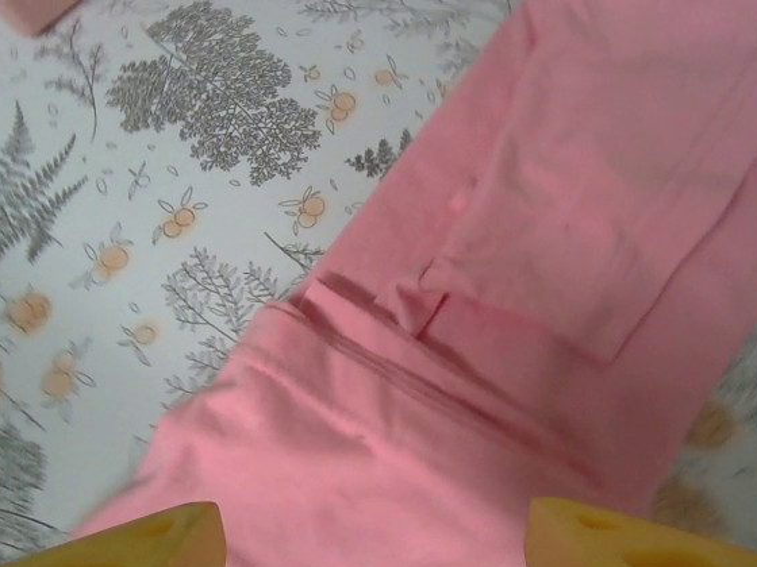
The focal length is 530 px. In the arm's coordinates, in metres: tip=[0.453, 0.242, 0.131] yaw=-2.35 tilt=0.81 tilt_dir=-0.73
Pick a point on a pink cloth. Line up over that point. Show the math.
Pink cloth: at (372, 442)
Spot straight below the gripper: (389, 525)
Offset right in the image ≈ -0.005 m
Offset up in the image ≈ 0.028 m
Image right, in the arm's axes = (cos(yaw), sin(yaw)) = (cos(-2.35), sin(-2.35)) = (-0.703, -0.711)
Image up, in the arm's axes = (-sin(yaw), cos(yaw)) = (0.711, -0.703)
Move = offset right · image right + offset up · image up = -0.005 · (-0.703, -0.711) + 0.028 · (0.711, -0.703) = (0.023, -0.016) m
New position = tip + move = (0.453, 0.242) + (0.023, -0.016) = (0.476, 0.226) m
Length of the move = √(0.023² + (-0.016)²) = 0.028 m
Lined up to begin with (within 0.02 m)? 0.028 ≥ 0.02, so no
